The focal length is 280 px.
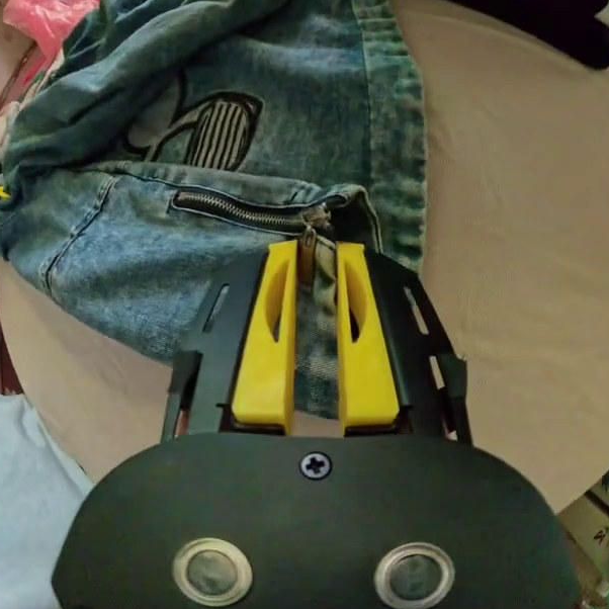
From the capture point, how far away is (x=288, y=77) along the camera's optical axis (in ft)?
0.640

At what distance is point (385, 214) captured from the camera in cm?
18.3

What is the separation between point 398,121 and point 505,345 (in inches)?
7.31

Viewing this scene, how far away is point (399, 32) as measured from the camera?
0.175 metres

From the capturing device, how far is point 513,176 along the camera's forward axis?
17.2 cm

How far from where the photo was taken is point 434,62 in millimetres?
182

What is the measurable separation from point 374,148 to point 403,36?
0.158m

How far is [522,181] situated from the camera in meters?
0.170

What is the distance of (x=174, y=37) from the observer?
18.2cm

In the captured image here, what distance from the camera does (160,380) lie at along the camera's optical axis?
0.253 metres

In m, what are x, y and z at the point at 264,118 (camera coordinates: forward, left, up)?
(0.209, 0.037, 0.160)

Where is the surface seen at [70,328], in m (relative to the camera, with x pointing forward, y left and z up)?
(0.293, 0.299, -0.045)

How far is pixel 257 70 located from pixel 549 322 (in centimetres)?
33.6

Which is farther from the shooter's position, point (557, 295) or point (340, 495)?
point (557, 295)

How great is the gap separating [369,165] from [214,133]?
148mm

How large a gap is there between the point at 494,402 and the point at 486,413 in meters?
0.010

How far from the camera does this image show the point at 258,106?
8.25 inches

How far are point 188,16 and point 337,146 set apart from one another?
0.716 ft

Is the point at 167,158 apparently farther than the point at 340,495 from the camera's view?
Yes

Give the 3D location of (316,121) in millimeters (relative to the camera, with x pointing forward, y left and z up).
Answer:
(197, -9, 147)

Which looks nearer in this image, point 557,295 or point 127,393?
point 557,295
